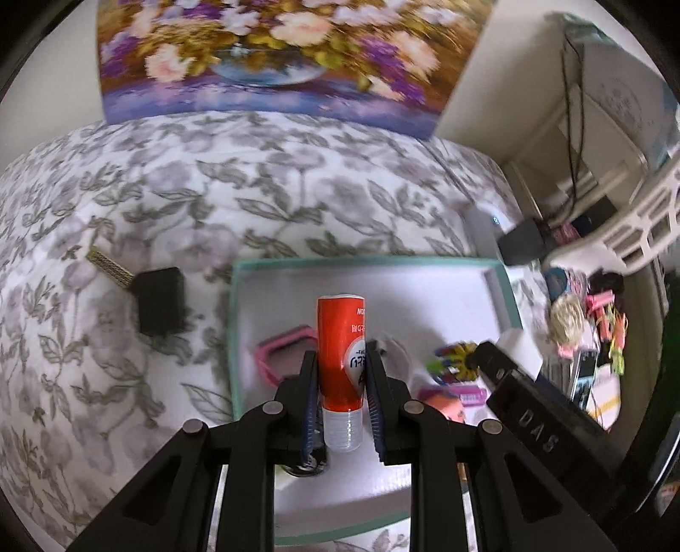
Query: what depth is pixel (179, 140) at
Round it.
Result: 27 centimetres
Query: Please compute the straight-line distance between pixel (151, 441) and the red tube seen at (341, 339). Round it.
Result: 20 centimetres
Query: The red tube seen at (341, 339) — depth? Round it.
Result: 10 centimetres
Query: If you stretched a string from pixel (179, 140) straight to pixel (238, 88), how long would it be? Round it.
Result: 12 centimetres
Query: How much extra distance from the camera does pixel (238, 88) have compared with pixel (151, 441)? Round it.
Result: 13 centimetres
Query: If I drew a straight line from pixel (387, 489) to pixel (187, 348), how long would it be? Round it.
Result: 22 centimetres
